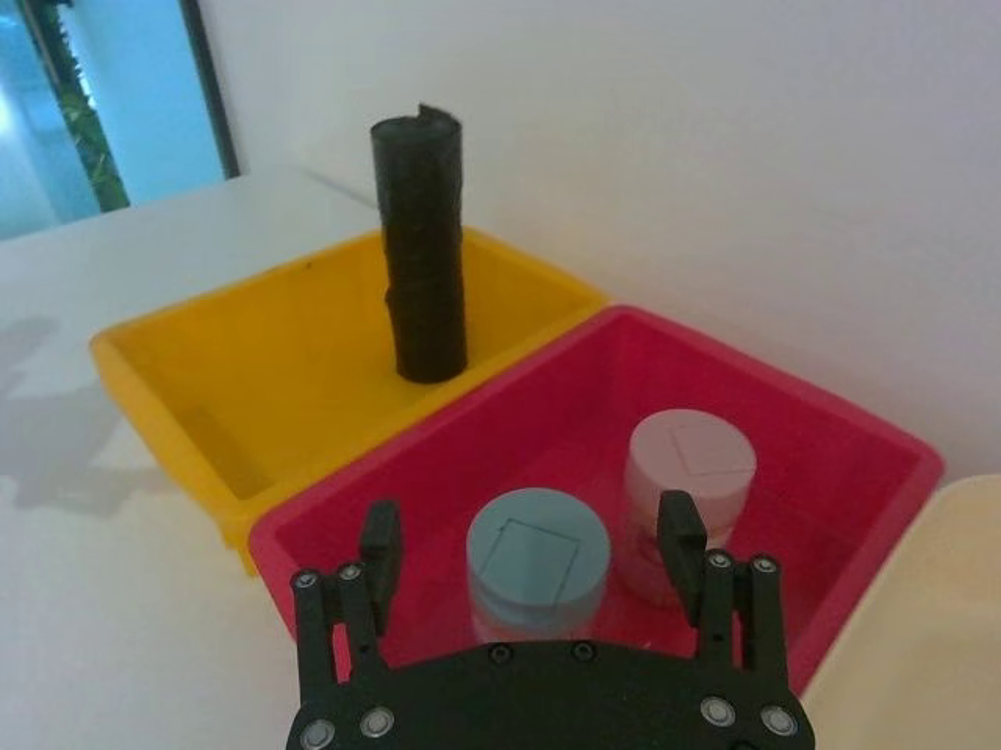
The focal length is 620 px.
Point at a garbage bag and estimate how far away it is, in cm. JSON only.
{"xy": [421, 250], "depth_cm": 32.7}
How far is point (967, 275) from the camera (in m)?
0.280
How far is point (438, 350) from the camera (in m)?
0.374
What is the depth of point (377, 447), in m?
0.263
